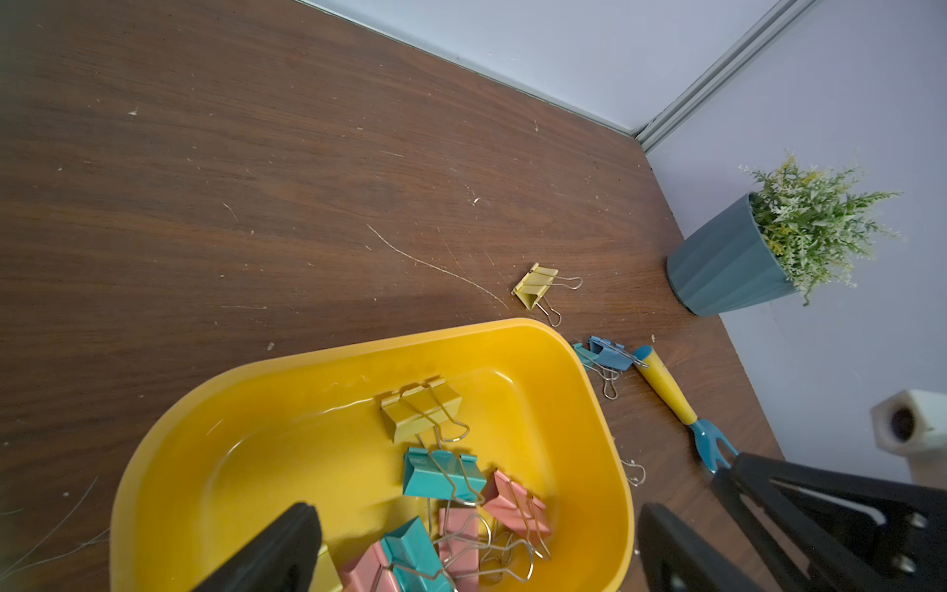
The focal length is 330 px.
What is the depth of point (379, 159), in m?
0.307
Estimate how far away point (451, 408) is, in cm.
23.8
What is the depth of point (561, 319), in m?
0.355
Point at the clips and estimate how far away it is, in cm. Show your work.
Location: (443, 473)
Edges: (404, 470), (486, 482)
Size in pixels = sqrt((486 - 404)^2 + (482 - 470)^2) = 83 px
Real size: about 5.5 cm
Distance = focal length * real size / size in pixels = 330 * 5.5 / 83 = 21.9 cm
